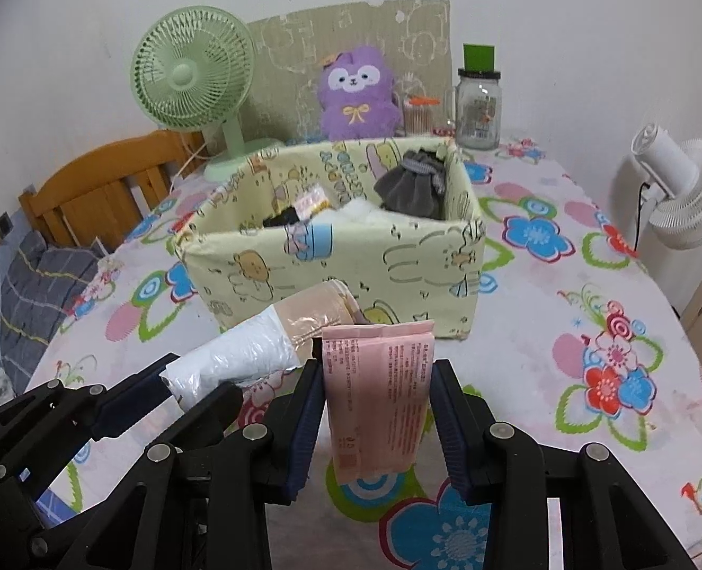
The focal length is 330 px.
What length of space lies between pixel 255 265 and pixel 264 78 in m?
0.57

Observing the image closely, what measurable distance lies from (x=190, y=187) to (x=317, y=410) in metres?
0.58

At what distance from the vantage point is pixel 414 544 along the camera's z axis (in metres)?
0.13

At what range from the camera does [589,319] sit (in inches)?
8.35

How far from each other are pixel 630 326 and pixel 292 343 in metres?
0.26

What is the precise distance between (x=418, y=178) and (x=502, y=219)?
0.14 m

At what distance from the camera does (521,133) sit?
1.822ft

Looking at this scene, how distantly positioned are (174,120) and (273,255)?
0.43 meters

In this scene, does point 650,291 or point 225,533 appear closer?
point 225,533

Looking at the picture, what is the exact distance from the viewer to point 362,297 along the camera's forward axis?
0.20 m

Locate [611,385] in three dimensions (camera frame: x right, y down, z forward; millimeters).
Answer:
(181, 71, 167)

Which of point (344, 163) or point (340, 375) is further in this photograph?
point (344, 163)

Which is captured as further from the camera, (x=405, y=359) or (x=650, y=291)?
(x=650, y=291)

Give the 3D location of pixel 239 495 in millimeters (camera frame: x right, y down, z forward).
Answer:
(-24, 44, 56)

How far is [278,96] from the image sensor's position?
58.9 cm

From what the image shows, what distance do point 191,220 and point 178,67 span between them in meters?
0.34

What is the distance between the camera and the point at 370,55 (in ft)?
1.61

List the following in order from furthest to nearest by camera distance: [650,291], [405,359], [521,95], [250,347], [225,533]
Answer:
[521,95] → [650,291] → [250,347] → [405,359] → [225,533]

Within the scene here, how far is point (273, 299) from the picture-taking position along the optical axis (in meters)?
0.21

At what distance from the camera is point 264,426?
0.08 m

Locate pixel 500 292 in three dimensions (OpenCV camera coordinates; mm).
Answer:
(123, 6, 250)

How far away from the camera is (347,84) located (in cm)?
48.0

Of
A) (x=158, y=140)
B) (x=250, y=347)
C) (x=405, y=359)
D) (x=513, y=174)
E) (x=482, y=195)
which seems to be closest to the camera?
(x=405, y=359)
